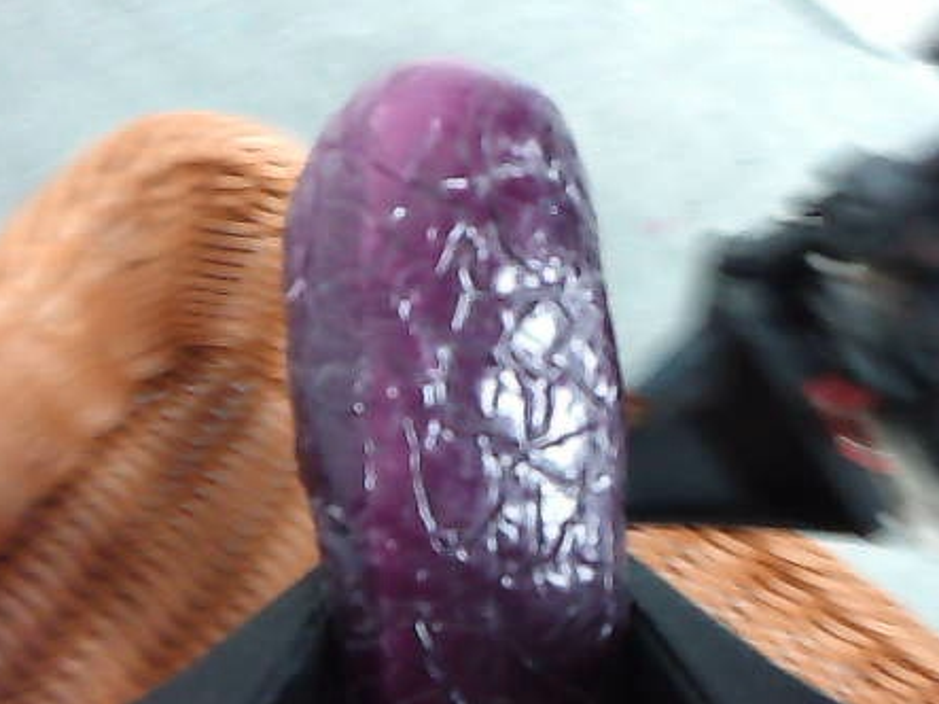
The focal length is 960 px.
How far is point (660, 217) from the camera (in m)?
0.51
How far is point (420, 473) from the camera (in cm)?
9.0
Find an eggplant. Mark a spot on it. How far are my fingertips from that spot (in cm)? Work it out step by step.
Where the fingertips would meet: at (479, 582), depth ~ 13.3 cm
Eggplant: at (456, 386), depth ~ 9.2 cm
Ahead = object depth - fingertip depth = 9.2 - 13.3 = -4.1 cm
Right of the fingertips ~ -0.2 cm
Down from the fingertips ~ -2.7 cm
Distance = sqrt(ahead**2 + right**2 + down**2) = sqrt((-4.1)**2 + (-0.2)**2 + (-2.7)**2) = 4.9 cm
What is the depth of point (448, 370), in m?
0.09
